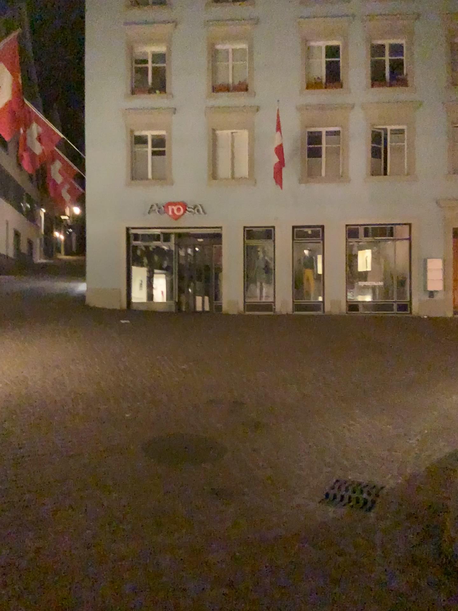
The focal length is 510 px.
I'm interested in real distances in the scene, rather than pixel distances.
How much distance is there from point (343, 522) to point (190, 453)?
1454 millimetres

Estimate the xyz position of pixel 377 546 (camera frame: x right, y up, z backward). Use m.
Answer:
(0.83, -1.38, -2.83)

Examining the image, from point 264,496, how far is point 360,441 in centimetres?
142

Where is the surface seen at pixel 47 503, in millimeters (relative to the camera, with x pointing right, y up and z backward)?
(-1136, -1289, -3197)

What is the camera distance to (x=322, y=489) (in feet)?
11.8

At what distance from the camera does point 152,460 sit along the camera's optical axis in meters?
3.97

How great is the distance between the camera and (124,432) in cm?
459

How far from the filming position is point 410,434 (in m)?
4.59

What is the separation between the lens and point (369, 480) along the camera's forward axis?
378 centimetres

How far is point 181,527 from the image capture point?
2979 mm

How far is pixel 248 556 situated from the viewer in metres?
2.71

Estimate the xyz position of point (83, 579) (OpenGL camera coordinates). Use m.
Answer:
(-0.70, -1.37, -2.47)

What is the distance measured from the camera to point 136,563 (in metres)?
2.61

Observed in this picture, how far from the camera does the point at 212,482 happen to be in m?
3.63
